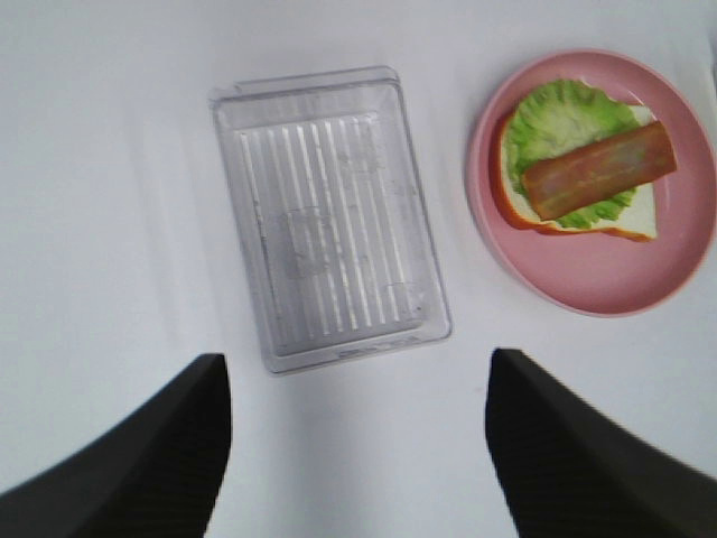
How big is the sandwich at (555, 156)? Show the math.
Physical size ≈ 14.6 cm
Endpoints: (491, 151), (676, 166)
Size in the image = √((676 - 491)² + (166 - 151)²) = 186 px
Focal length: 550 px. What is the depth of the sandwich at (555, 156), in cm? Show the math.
Depth = focal length · physical size / size in the image = 550 · 14.6 / 186 = 43.2 cm
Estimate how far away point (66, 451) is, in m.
0.38
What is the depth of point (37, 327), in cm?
38.4
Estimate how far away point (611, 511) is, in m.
0.07
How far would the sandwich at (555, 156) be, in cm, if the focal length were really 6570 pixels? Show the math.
Depth = focal length · physical size / size in the image = 6570 · 14.6 / 186 = 515.7 cm
